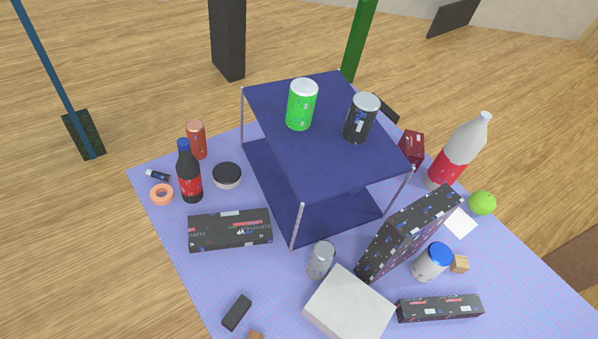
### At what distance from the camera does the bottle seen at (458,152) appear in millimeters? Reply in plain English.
The depth is 1006 millimeters.

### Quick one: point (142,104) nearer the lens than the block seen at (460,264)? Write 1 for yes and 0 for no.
0

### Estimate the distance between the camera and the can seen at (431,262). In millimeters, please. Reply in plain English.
It's about 878 millimeters away.

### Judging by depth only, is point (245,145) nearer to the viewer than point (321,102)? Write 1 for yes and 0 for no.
0

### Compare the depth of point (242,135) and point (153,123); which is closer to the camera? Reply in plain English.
Point (242,135), it seems.

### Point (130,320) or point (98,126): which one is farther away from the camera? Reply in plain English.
Point (98,126) is the farther one.

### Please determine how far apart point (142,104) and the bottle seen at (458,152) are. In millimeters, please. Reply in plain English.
Approximately 2135 millimeters.

